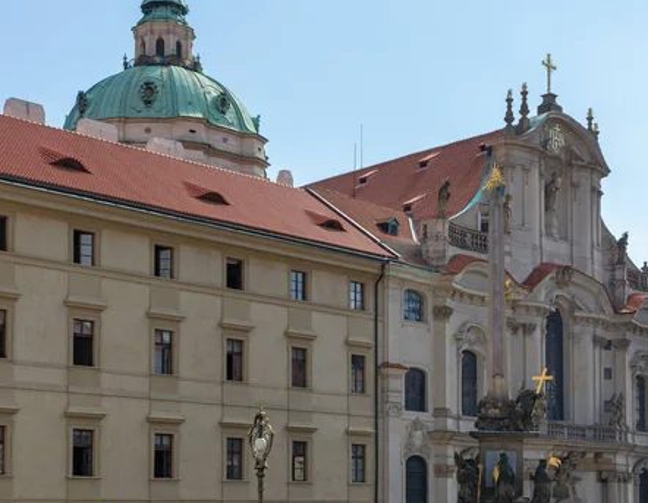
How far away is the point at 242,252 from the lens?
54354 millimetres

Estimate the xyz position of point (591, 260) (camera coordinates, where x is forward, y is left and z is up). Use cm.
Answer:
(7392, -1241, -41)

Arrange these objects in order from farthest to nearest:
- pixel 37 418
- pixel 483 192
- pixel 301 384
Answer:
pixel 483 192
pixel 301 384
pixel 37 418

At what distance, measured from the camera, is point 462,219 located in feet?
221

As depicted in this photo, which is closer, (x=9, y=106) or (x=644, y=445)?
(x=9, y=106)

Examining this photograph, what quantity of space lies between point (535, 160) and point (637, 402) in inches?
539

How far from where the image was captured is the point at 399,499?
60.2 meters

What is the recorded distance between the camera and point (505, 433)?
4684cm

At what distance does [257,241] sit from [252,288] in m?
1.63

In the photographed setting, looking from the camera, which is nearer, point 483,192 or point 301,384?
point 301,384

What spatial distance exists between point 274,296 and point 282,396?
3467mm

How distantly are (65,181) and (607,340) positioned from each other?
109 ft

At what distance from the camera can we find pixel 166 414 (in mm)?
50693

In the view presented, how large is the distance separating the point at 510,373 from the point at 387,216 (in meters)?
8.52

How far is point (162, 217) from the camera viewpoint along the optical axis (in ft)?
167

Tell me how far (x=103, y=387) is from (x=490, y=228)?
43.1 feet

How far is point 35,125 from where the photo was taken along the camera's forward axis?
53348mm

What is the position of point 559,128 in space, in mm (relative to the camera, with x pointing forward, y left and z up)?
(72576, -10723, 5612)

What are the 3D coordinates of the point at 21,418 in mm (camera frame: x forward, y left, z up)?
(46317, 8825, -4872)

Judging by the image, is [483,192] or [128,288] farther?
[483,192]

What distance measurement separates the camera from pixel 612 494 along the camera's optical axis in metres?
72.1

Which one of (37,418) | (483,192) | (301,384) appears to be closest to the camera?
(37,418)

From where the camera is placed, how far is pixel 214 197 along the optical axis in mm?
55746
